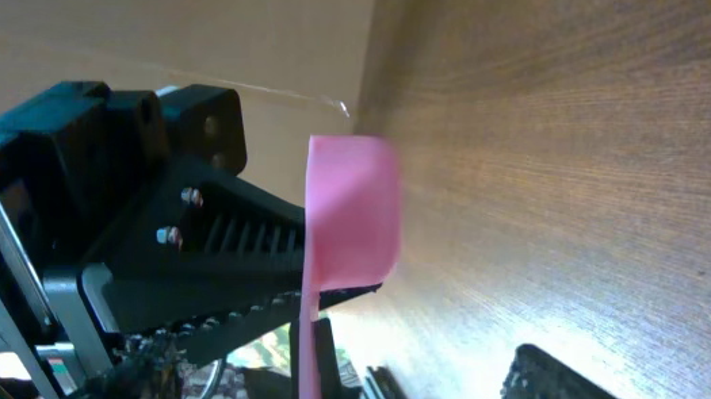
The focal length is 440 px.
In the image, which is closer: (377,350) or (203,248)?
(203,248)

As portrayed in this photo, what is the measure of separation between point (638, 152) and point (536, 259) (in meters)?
0.10

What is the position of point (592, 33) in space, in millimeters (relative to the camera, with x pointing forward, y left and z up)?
(276, -148, 104)

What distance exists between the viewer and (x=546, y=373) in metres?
0.08

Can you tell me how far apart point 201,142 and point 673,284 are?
22.4 cm

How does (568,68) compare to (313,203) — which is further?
(568,68)

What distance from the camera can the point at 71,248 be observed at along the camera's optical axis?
109 millimetres

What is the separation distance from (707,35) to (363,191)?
20.0 cm

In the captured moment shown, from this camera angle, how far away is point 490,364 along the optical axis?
0.33 metres

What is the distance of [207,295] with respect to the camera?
0.11m

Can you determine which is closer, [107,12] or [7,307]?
[7,307]

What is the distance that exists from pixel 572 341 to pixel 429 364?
7.37 inches

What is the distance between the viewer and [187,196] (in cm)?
13.6

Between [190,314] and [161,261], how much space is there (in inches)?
0.63

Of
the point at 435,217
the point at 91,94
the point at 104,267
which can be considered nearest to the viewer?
the point at 104,267

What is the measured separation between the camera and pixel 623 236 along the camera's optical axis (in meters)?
0.23

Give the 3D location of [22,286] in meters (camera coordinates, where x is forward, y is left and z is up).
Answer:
(0.105, 0.081, -0.021)

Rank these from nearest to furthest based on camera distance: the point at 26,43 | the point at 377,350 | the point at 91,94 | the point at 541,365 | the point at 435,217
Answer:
the point at 541,365 → the point at 91,94 → the point at 435,217 → the point at 377,350 → the point at 26,43

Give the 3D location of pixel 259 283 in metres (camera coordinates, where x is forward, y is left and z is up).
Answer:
(0.119, 0.026, -0.023)

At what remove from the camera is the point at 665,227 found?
0.696ft

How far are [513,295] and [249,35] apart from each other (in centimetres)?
64.8

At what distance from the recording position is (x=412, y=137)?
54.5 centimetres

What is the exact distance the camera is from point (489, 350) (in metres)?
0.33
